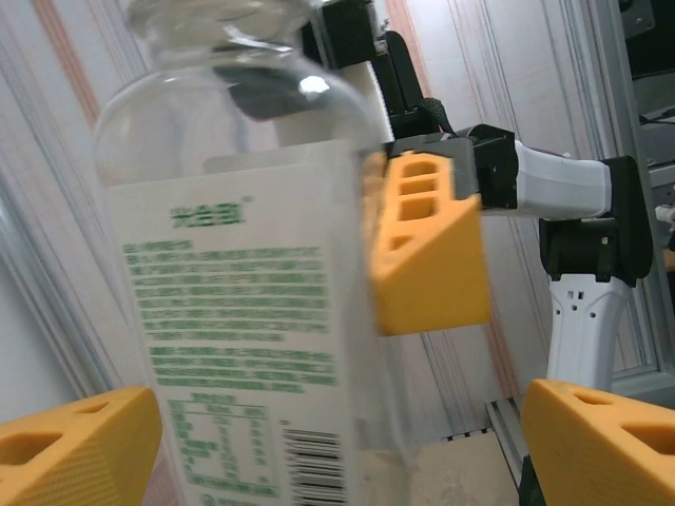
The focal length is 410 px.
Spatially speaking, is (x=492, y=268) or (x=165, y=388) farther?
(x=492, y=268)

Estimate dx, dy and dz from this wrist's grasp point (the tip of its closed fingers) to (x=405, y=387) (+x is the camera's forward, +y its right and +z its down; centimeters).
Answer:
(65.8, 13.2, 21.7)

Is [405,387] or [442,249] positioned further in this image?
[405,387]

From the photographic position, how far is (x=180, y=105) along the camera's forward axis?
3.37 inches

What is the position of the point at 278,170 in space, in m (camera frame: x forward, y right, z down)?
(0.082, -0.011, -0.016)

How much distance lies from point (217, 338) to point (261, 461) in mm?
32

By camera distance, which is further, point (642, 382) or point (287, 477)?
point (642, 382)

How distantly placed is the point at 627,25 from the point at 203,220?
2.759ft

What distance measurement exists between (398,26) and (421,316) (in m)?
0.62

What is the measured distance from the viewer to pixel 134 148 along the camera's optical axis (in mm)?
90

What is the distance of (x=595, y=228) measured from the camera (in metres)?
0.42

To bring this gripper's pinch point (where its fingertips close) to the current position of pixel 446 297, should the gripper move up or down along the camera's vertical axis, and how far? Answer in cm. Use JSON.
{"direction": "up", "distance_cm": 2.3}

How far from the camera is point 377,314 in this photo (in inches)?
3.63

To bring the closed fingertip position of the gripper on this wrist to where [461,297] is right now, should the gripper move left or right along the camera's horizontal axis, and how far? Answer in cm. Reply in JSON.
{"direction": "right", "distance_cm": 3.2}

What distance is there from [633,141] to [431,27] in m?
0.34

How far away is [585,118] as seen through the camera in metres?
0.61

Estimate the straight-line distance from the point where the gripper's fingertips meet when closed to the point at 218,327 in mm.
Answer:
32

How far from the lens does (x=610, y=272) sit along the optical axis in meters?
0.40

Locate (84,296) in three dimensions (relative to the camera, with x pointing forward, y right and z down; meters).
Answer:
(0.783, -0.477, 0.089)

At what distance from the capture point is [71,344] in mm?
802

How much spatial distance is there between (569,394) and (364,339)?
42 millimetres

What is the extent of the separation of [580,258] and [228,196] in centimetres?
43.9

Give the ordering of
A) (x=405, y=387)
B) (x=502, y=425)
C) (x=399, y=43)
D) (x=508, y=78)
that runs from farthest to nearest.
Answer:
(x=405, y=387), (x=502, y=425), (x=508, y=78), (x=399, y=43)

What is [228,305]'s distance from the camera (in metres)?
0.09

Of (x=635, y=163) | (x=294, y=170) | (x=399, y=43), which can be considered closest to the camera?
(x=294, y=170)

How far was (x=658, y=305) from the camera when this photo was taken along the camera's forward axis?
654 mm

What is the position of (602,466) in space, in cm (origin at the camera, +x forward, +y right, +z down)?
(6.6, 4.4, 3.5)
